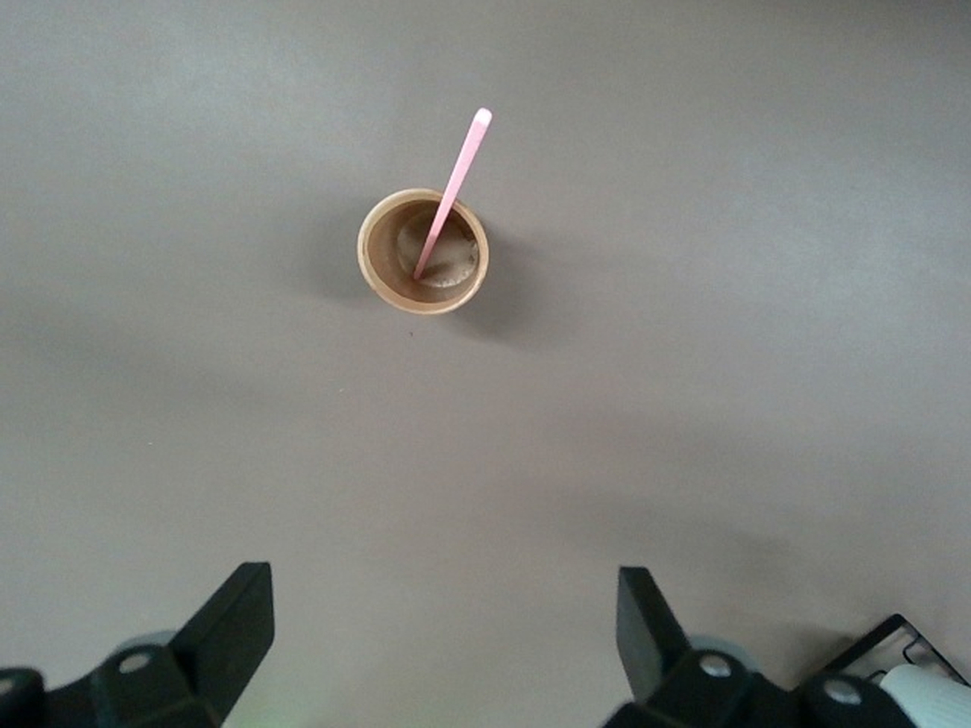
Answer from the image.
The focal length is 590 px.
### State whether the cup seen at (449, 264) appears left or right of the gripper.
left

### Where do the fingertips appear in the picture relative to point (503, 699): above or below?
above

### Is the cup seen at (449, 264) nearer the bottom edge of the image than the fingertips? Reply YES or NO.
NO

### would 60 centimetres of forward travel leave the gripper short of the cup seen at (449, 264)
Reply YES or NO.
NO

